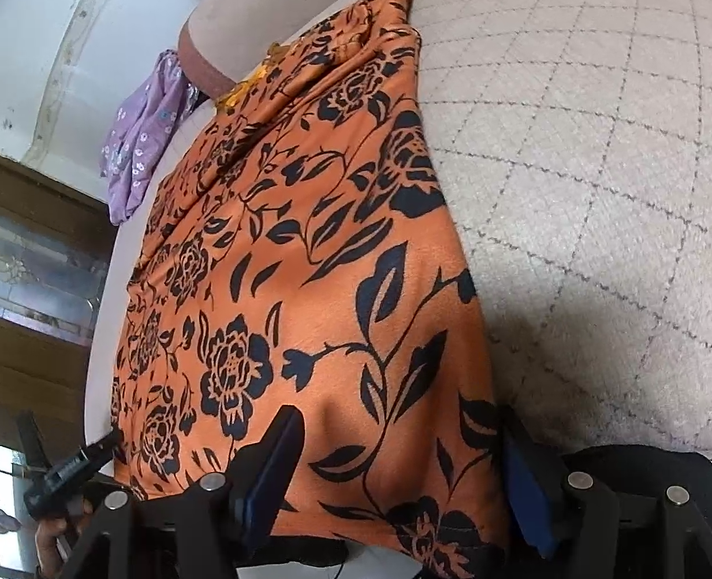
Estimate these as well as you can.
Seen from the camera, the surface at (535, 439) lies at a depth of 9 cm.
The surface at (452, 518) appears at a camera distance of 9 cm.
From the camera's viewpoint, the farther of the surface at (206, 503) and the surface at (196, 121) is the surface at (196, 121).
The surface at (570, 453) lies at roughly 8 cm from the camera.
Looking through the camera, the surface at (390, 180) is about 15 cm away.
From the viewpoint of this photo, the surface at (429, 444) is 10 cm away.
